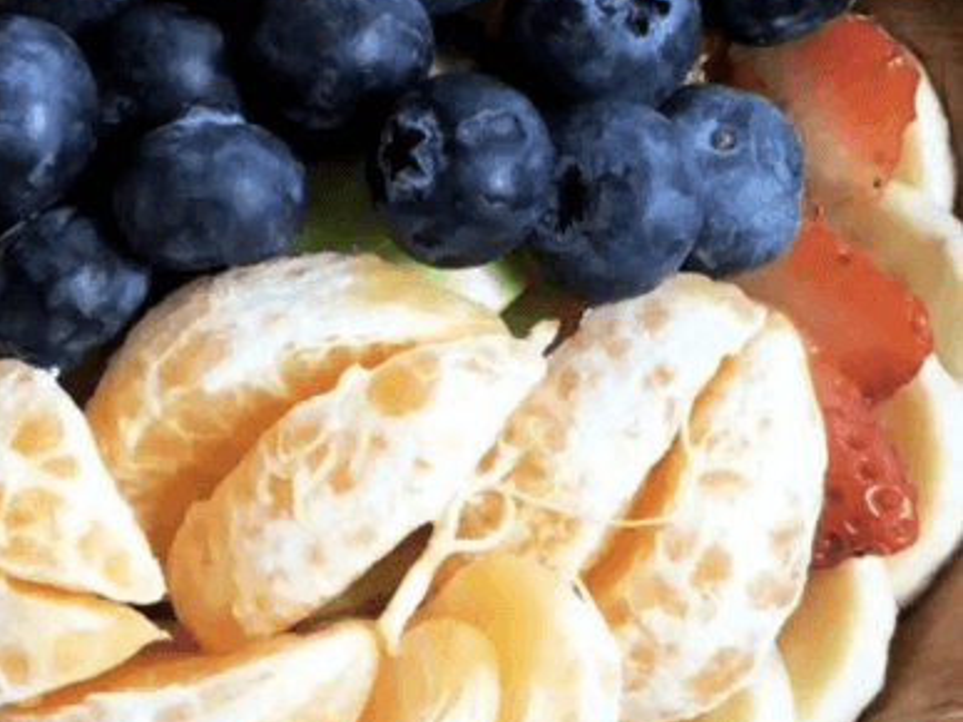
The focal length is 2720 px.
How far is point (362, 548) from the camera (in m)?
0.243
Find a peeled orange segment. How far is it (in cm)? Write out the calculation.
Position in the image: (252, 364)
Edges: (103, 449), (426, 275)
Size in pixels = sqrt((426 - 103)**2 + (449 - 275)**2) = 367 px
True size ~ 3.4 cm
Depth = focal length * true size / size in pixels = 2720 * 3.4 / 367 = 25.2 cm
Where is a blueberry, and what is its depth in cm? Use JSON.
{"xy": [1, 118], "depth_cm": 24.7}
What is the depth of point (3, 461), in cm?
24.5
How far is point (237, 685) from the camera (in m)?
0.242
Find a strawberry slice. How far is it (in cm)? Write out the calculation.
Position in the image: (859, 476)
Edges: (827, 357), (872, 551)
Size in pixels = sqrt((872 - 827)**2 + (551 - 357)**2) = 199 px
True size ~ 1.9 cm
Depth = focal length * true size / size in pixels = 2720 * 1.9 / 199 = 26.0 cm
